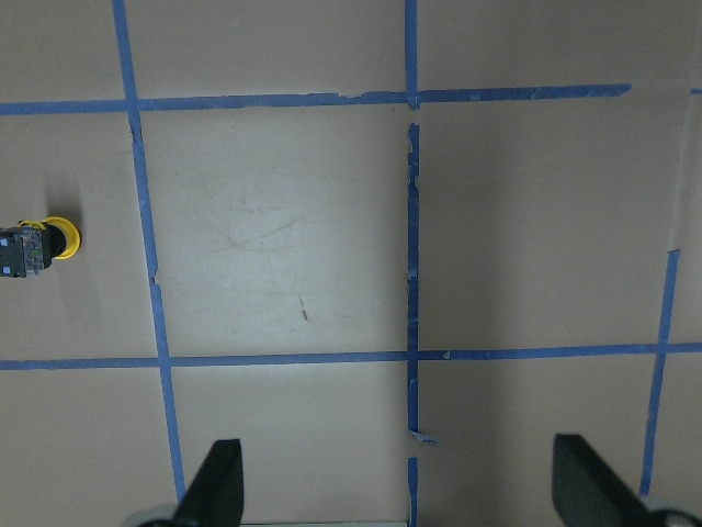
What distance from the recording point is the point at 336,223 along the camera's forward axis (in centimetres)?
46.0

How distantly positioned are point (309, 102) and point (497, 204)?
7.38 inches

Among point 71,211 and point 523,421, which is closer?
point 71,211

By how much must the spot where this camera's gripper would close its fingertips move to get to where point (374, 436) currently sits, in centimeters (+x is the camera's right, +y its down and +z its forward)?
(0.8, 11.5, 35.4)

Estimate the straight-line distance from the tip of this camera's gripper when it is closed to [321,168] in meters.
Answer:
0.324

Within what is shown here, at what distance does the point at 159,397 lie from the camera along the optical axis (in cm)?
50.4

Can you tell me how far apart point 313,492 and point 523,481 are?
0.720 feet

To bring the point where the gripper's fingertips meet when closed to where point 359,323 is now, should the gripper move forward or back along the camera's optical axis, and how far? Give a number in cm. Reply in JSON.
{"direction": "forward", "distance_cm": 32.4}

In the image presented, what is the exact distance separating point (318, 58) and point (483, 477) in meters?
0.436

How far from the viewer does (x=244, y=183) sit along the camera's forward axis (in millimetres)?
451

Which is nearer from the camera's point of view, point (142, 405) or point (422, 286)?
point (422, 286)

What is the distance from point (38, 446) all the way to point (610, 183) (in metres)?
0.610

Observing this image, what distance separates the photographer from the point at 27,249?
0.397 meters

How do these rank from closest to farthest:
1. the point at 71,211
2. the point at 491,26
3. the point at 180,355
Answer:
1. the point at 491,26
2. the point at 71,211
3. the point at 180,355

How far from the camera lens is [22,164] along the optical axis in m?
0.447

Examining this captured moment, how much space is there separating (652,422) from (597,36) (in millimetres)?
372

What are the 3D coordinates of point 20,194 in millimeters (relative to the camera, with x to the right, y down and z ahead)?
(-298, -63, 454)

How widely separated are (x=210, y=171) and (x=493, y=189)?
25.1cm

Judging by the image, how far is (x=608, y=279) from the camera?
0.473 m

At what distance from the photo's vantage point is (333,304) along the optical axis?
47.9 centimetres

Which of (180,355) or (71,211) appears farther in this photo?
(180,355)

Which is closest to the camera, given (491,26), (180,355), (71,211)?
(491,26)

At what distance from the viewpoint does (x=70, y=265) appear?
0.470 metres

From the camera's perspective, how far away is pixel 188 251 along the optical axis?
1.531ft

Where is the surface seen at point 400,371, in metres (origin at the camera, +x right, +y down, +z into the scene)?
(0.046, 0.103, 0.497)

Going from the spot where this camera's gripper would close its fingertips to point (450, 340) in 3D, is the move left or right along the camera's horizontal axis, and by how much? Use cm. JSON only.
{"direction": "right", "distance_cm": 8.0}

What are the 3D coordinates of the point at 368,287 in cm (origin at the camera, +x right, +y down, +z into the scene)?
(1.3, 2.0, 47.5)
